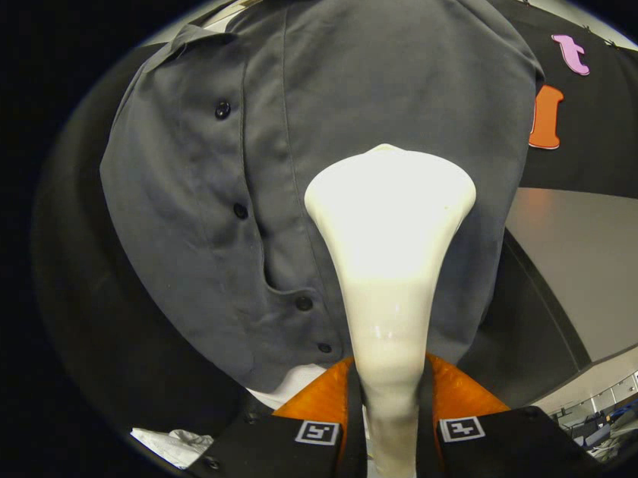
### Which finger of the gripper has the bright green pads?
Neither, the pads on the gripper fingers are orange.

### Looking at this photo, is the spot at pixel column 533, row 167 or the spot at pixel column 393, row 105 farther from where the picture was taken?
The farther one is the spot at pixel column 533, row 167.

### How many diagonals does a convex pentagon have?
A convex pentagon has five diagonals.

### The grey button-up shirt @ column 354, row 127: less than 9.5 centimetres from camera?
no

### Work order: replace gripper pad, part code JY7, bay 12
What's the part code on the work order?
JY7

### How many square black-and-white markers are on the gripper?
Two

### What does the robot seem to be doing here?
Gripping or moving a white vase-like object

